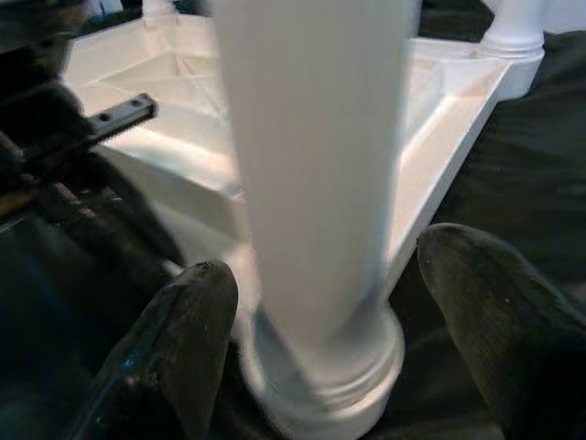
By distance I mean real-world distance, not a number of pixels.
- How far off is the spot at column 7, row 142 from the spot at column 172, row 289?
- 4.4 in
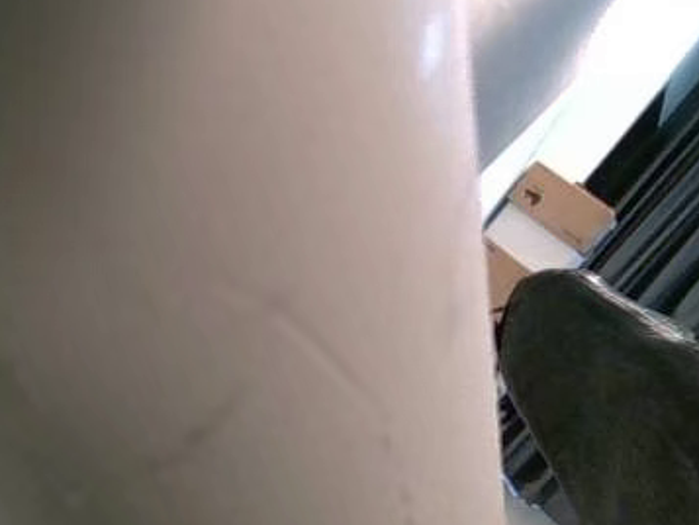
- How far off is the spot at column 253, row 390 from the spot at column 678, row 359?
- 1.7 in
